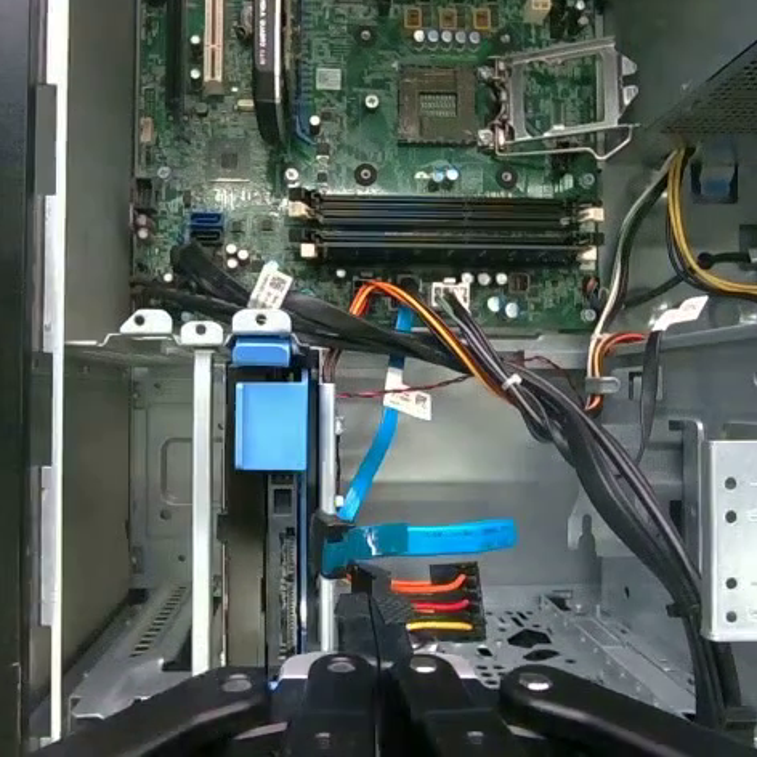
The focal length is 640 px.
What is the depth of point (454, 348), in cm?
28.4
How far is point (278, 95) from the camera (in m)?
0.270
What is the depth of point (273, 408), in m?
0.192
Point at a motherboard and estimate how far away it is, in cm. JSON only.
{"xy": [327, 135], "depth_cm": 33.8}
